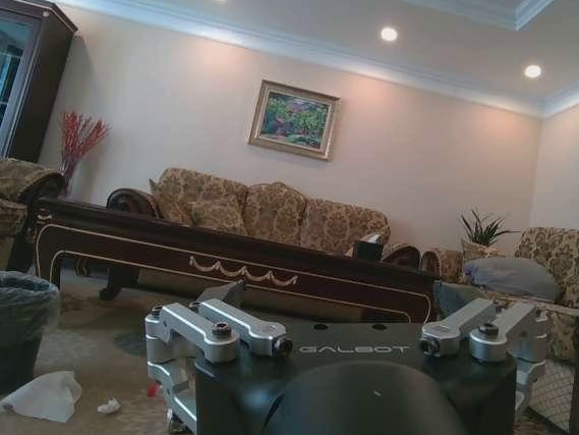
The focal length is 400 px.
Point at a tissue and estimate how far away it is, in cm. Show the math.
Location: (44, 394)
Endpoints: (41, 375), (41, 419)
Size in pixels = 419 - 375 = 44 px
Real size ≈ 10.7 cm
Distance = focal length * real size / size in pixels = 400 * 10.7 / 44 = 97.3 cm
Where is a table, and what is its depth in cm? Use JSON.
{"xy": [235, 267], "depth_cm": 157.9}
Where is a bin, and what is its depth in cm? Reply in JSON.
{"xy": [22, 328], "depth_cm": 95.2}
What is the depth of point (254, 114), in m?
3.628
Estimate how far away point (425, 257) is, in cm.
266.4
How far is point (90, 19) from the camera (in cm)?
352.6
